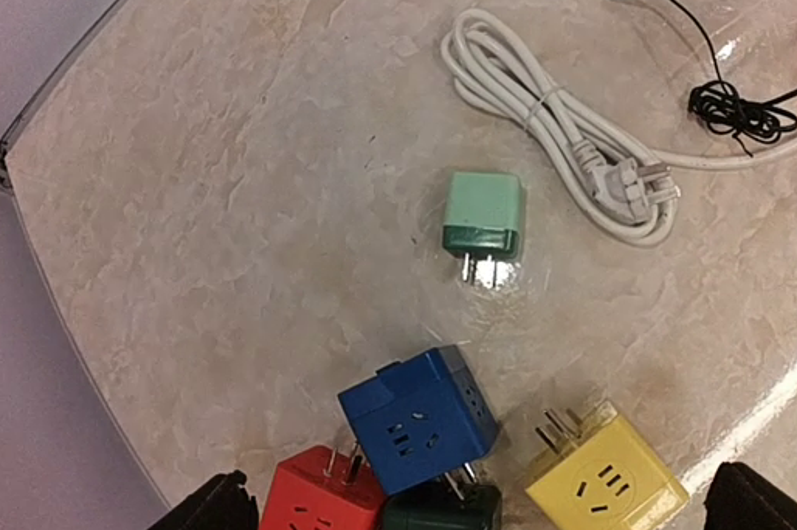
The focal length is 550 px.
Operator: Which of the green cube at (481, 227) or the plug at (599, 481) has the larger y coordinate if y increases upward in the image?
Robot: the green cube
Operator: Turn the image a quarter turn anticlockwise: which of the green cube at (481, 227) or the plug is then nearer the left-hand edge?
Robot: the green cube
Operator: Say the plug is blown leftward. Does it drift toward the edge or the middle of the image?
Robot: the middle
